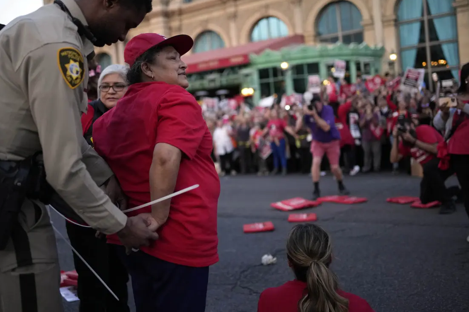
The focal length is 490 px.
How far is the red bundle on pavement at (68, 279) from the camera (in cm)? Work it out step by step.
Edges: (60, 278), (77, 278)
Physical size ≈ 16.2 cm
Size in pixels = 77 − 60 = 17 px
Depth = focal length × physical size / size in pixels = 490 × 16.2 / 17 = 466.9 cm
